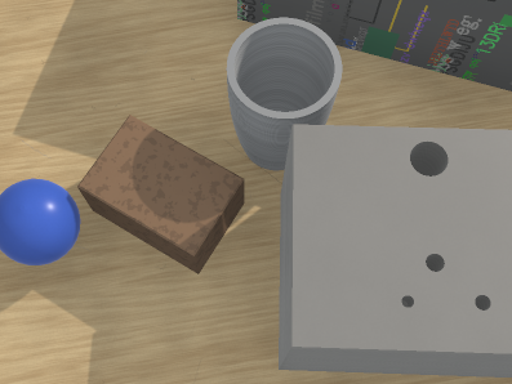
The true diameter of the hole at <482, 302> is 0.6 centimetres.
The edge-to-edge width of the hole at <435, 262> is 0.7 centimetres.
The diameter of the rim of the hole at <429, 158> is 1.4 centimetres.
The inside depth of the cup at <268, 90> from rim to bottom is 6.6 centimetres.
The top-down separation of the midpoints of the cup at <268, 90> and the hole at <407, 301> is 10.7 centimetres.
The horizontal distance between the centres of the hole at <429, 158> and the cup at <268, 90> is 6.9 centimetres.
